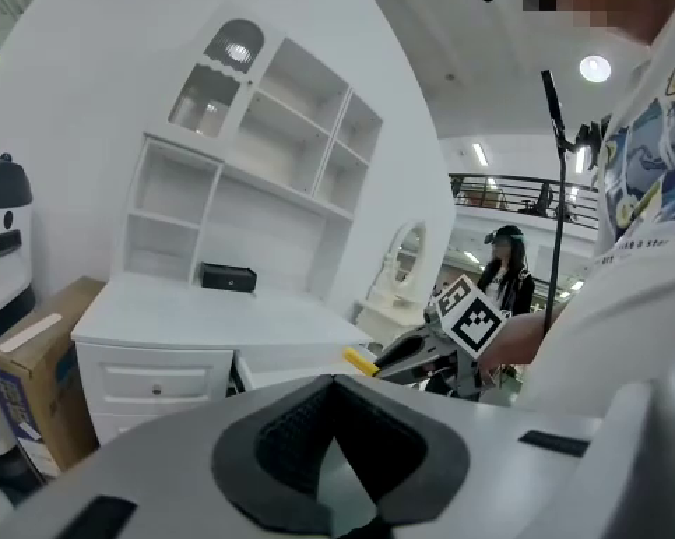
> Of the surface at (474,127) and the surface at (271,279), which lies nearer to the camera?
the surface at (271,279)
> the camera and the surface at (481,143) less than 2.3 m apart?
no
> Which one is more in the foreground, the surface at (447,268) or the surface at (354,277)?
the surface at (354,277)
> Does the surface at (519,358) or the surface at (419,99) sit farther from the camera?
the surface at (419,99)
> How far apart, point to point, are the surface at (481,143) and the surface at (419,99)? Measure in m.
approximately 3.98 m
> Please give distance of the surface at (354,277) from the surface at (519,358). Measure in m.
approximately 1.37 m
